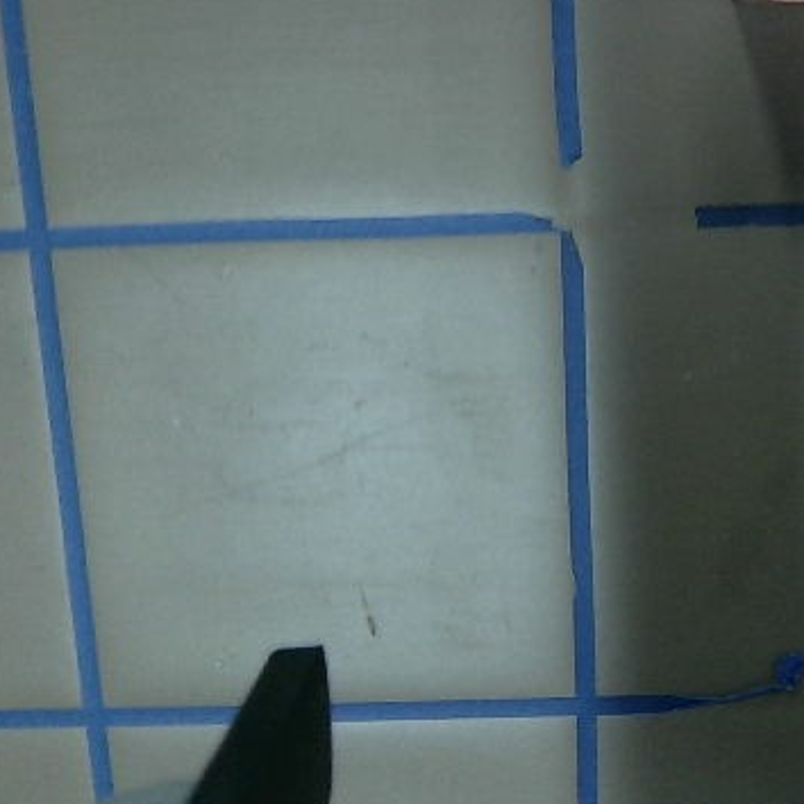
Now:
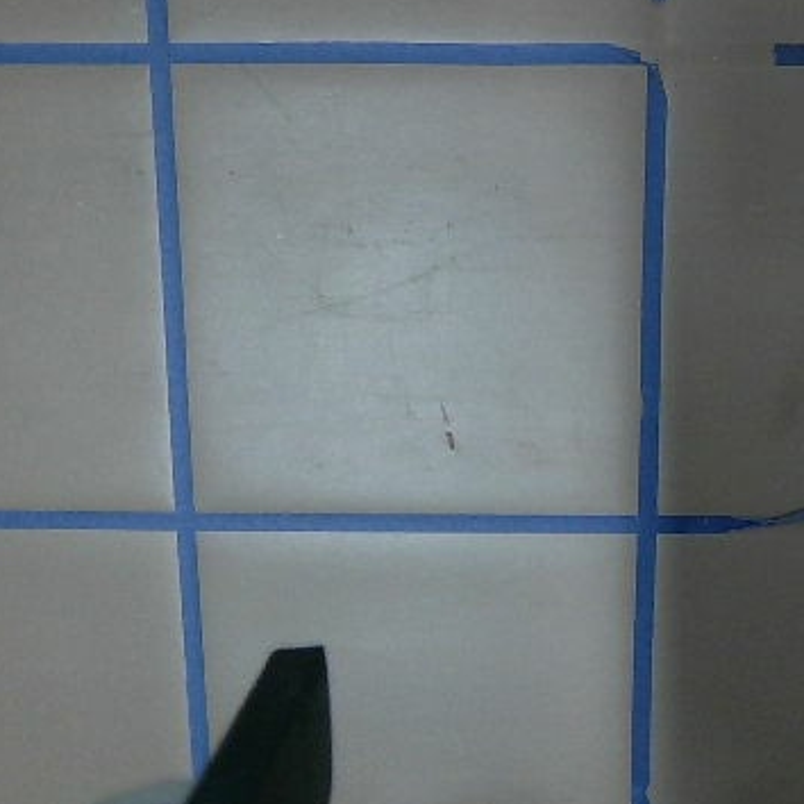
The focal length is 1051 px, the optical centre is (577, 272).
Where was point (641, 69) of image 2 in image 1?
[554, 237]
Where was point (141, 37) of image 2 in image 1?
[18, 223]
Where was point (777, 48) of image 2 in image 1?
[698, 211]
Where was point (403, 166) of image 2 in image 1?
[305, 346]
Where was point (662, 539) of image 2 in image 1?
[603, 721]
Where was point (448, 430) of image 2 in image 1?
[368, 615]
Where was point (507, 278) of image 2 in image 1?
[422, 458]
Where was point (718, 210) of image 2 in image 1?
[644, 379]
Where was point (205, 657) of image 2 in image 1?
out of view
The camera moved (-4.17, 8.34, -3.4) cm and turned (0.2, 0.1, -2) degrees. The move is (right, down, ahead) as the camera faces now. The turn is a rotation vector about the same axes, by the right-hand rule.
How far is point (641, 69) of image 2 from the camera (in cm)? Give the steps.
In image 1: (554, 237)
Lens distortion: small
Corrected for the turn = (554, 237) rotated by (-0.2, -0.1, 2) degrees = (553, 240)
Parallax in y = 240 - 69 = 171 px
Pixels from centre = 240 - 272 = -32 px
Depth = (focal length * move down - pixels from centre * move ahead) / parallax = (1051 * 8.34 - (-32) * (-3.4)) / 171 = (8765.34 - 108.8) / 171 = 8656.54 / 171 = 50.6 cm
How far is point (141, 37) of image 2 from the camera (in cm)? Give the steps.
In image 1: (18, 223)
Lens distortion: small
Corrected for the turn = (18, 223) rotated by (-0.2, -0.1, 2) degrees = (18, 207)
Parallax in y = 207 - 37 = 170 px
Pixels from centre = 207 - 272 = -65 px
Depth = (focal length * move down - pixels from centre * move ahead) / parallax = (1051 * 8.34 - (-65) * (-3.4)) / 170 = (8765.34 - 221) / 170 = 8544.34 / 170 = 50.3 cm
